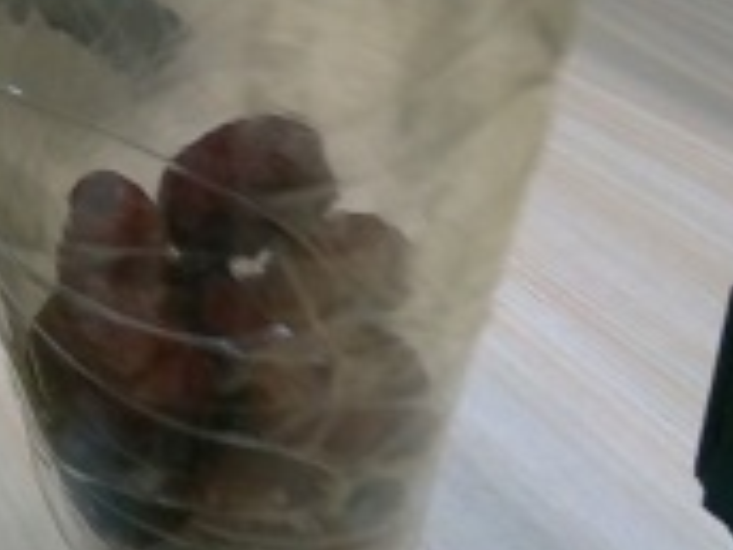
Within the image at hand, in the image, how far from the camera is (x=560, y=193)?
25.7cm

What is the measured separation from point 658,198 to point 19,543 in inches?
7.10

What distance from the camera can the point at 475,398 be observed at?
0.682 ft

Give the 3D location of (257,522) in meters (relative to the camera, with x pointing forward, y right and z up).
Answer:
(0.126, -0.015, -0.033)

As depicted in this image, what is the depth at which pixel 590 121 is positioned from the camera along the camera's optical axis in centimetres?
28.0

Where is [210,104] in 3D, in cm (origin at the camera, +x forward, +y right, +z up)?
(9.0, -1.5, 1.7)

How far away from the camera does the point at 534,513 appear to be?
191 mm

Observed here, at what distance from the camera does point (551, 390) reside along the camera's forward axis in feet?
0.696

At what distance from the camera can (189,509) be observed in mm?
122

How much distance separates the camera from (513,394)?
0.690 feet

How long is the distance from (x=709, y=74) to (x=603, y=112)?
4.1 centimetres

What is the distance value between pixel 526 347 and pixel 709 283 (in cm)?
5.1

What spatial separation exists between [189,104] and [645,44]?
24.9 cm

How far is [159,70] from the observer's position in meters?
0.087

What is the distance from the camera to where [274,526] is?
12.7 centimetres

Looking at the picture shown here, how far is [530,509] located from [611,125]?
130 millimetres

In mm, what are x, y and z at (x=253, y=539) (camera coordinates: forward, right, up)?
(128, -16, -36)
